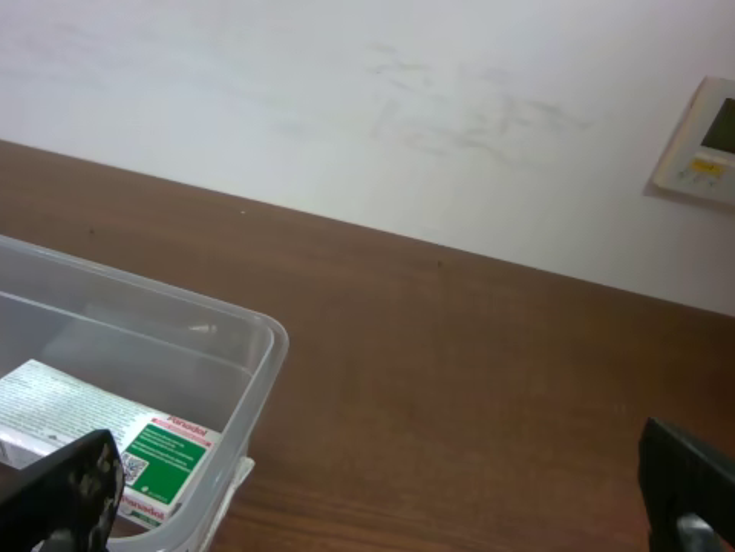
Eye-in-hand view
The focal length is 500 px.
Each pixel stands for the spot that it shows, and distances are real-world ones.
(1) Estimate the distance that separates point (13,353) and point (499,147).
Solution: The actual distance between point (13,353) and point (499,147) is close to 514 mm.
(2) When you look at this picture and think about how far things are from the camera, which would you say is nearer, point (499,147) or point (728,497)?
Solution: Weighing point (499,147) against point (728,497) for camera distance, the nearer is point (728,497).
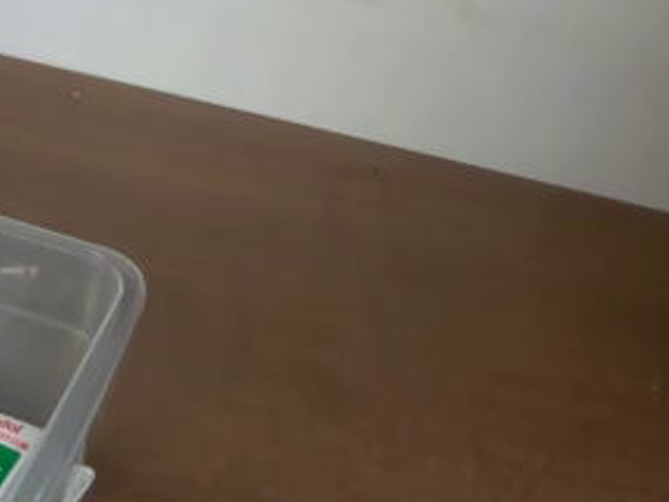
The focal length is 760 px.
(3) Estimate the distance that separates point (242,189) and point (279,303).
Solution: The actual distance between point (242,189) and point (279,303) is close to 123 mm.
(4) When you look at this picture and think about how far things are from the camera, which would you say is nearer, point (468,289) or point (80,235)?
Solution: Weighing point (468,289) against point (80,235) for camera distance, the nearer is point (80,235).
